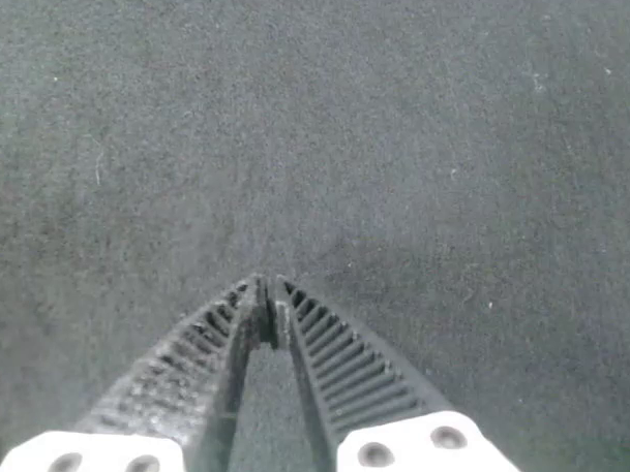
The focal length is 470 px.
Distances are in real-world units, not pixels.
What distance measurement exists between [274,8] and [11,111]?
0.103 meters

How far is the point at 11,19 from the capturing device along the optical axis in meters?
0.173

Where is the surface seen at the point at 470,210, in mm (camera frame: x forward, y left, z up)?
(164, -54, 9)

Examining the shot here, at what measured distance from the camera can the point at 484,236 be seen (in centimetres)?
16.2

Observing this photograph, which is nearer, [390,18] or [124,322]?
[124,322]

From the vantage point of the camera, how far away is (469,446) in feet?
0.249

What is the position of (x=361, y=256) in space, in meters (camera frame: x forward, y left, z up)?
(0.160, -0.016, -0.007)

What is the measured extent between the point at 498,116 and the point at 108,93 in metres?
0.141

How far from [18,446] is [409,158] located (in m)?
0.158

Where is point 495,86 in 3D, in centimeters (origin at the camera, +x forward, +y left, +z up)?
(17.2, -6.5, 5.5)

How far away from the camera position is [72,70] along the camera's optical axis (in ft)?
0.557

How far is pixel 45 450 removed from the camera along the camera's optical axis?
7.3 cm

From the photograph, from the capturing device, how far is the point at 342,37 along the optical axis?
17.4 cm

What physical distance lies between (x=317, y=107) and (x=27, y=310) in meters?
0.120

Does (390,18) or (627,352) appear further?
(390,18)

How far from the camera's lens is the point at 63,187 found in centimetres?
16.1

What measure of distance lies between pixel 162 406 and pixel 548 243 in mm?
134

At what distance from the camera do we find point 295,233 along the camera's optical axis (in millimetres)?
160

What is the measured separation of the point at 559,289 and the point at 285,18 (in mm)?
137

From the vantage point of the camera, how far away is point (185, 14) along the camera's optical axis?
175 mm
